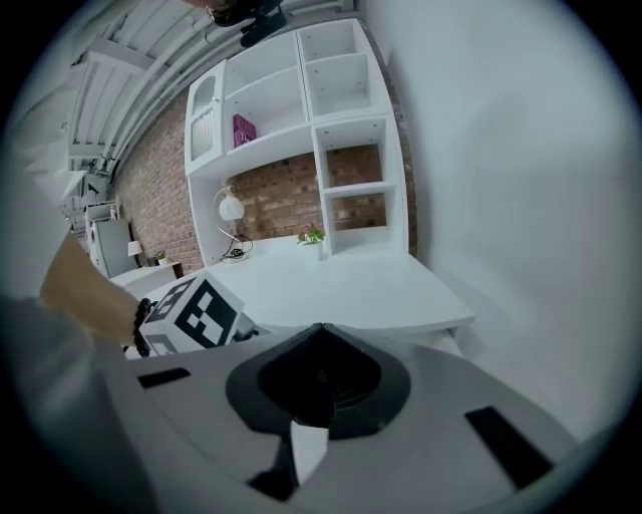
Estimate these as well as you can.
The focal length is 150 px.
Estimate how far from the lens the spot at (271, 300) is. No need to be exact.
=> 35 cm
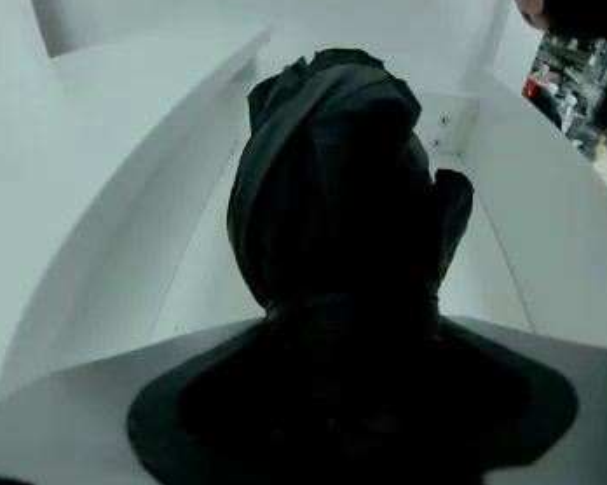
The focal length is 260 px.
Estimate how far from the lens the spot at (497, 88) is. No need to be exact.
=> 20 cm
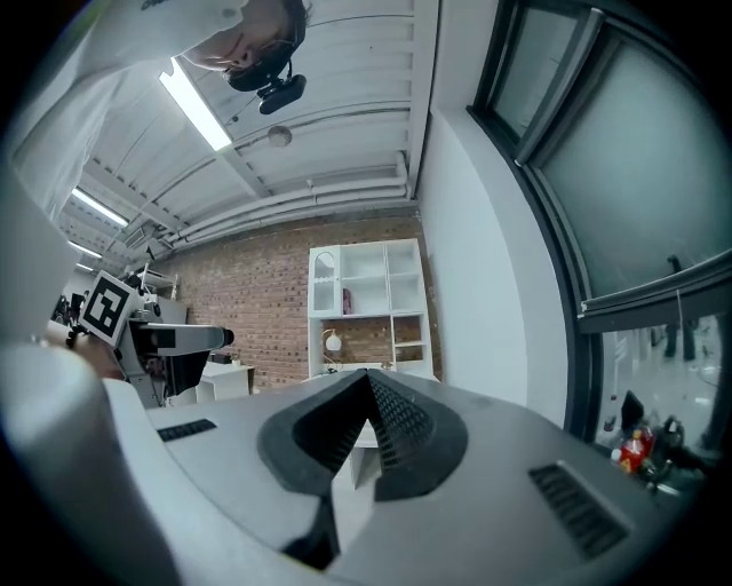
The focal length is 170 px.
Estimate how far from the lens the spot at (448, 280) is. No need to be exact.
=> 128 cm
